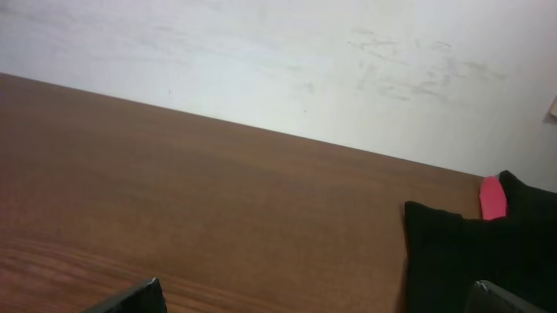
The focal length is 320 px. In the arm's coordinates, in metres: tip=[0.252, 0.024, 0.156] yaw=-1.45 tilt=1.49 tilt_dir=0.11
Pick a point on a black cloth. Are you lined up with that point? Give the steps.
Black cloth: pixel (553, 252)
Going straight down, the gripper lands: below the image
Gap right in the image ≈ 0.330 m
Gap up in the image ≈ 0.243 m
Image right, in the arm's axes = (cos(yaw), sin(yaw)) = (cos(-1.45), sin(-1.45)) = (0.121, -0.993)
Image up, in the arm's axes = (-sin(yaw), cos(yaw)) = (0.993, 0.121)
Move = gap right * image right + gap up * image up = 0.330 * (0.121, -0.993) + 0.243 * (0.993, 0.121) = (0.281, -0.298) m
Goal = tip + move = (0.252, 0.024) + (0.281, -0.298) = (0.533, -0.274) m
Length of the move = sqrt(0.281^2 + (-0.298)^2) = 0.410 m
Lined up (within 0.02 m)? 0.410 >= 0.02, so no
